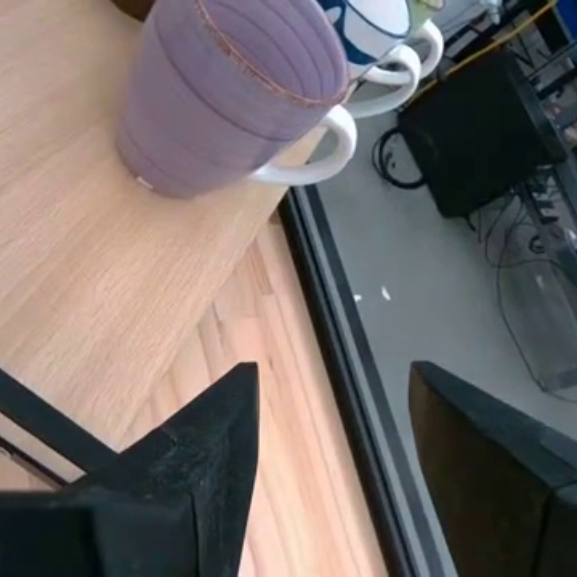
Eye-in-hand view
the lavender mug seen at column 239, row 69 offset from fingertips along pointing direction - 12.1 cm
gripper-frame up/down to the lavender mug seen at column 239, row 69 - up 6.6 cm
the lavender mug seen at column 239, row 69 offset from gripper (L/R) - left 3.1 cm
